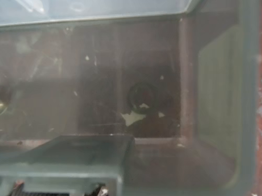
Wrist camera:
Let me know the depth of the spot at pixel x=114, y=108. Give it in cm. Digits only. 9.4
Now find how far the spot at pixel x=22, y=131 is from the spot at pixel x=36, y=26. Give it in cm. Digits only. 5.4
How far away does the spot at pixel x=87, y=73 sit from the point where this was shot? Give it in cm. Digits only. 9.5
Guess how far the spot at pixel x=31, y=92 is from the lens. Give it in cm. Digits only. 9.7
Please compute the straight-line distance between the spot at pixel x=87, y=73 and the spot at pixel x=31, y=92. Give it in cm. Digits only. 3.3
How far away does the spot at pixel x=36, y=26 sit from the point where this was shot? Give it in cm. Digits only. 9.7
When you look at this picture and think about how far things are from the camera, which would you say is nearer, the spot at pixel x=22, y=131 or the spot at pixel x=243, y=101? spot at pixel x=243, y=101
